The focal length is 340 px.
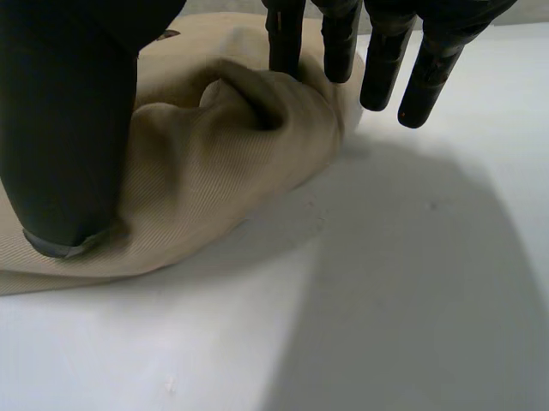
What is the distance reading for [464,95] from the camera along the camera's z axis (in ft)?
0.808

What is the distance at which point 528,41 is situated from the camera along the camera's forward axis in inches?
15.43

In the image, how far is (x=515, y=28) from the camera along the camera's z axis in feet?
1.588

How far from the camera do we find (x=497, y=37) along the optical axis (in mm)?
431
